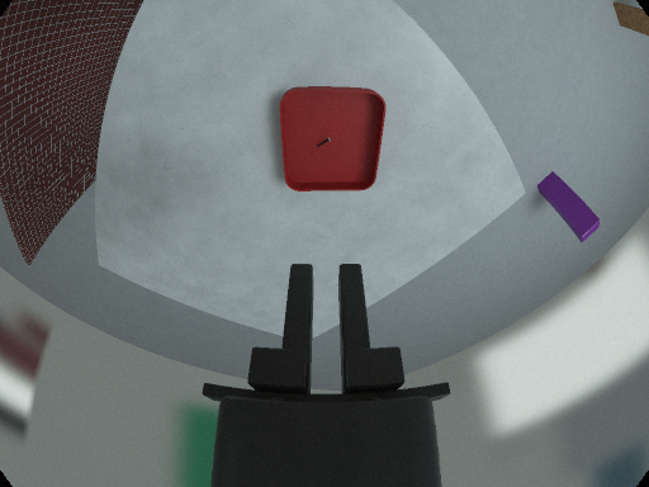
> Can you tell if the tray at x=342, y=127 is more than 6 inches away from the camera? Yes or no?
yes
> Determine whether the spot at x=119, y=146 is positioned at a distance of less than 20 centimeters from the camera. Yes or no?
no
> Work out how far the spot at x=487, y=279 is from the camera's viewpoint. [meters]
about 2.010 meters
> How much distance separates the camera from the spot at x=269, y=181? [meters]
about 0.339 meters
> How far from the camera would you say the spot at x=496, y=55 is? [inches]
about 27.4 inches
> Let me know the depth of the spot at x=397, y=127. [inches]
about 11.3 inches
